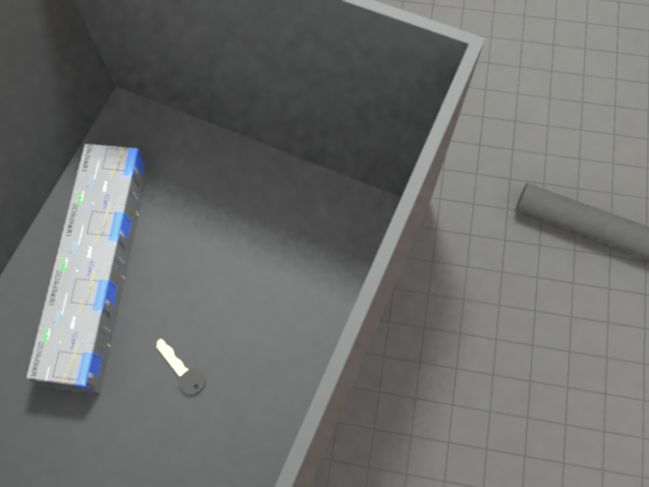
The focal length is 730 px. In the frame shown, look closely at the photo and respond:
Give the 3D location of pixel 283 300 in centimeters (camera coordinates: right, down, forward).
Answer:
(-3.2, 4.5, 56.9)

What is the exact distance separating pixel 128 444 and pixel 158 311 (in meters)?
0.102

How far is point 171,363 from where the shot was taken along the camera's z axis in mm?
550

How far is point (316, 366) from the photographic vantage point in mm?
552

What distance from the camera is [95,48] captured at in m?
0.582

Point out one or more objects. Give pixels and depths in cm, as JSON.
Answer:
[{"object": "key", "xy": [185, 374], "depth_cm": 54.6}, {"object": "box", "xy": [89, 271], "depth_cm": 53.8}]

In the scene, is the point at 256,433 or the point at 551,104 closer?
the point at 256,433

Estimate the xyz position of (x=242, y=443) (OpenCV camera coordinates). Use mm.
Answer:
(-60, 147, 532)

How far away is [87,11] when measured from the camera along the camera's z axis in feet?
1.759

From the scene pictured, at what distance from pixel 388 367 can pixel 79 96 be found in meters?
0.330

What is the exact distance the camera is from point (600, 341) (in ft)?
1.843

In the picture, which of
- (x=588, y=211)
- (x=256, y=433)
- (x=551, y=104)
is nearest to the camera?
(x=256, y=433)

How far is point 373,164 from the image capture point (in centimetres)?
56.9

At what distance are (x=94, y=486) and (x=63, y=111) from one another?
0.289 meters

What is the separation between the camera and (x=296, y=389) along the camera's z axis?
54.5 centimetres

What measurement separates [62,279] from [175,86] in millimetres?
180

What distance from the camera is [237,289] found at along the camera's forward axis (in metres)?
0.573

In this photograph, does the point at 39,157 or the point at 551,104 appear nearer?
the point at 39,157
